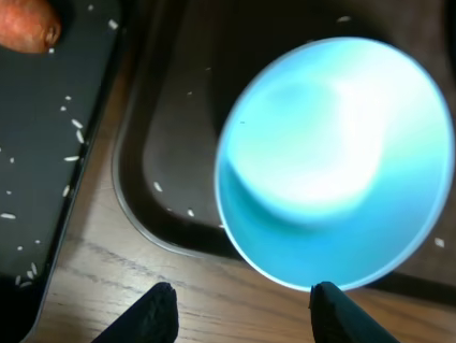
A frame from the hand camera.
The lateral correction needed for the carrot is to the left.
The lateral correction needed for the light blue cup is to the right.
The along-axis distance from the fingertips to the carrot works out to 3 inches.
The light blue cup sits 8 inches from the camera.
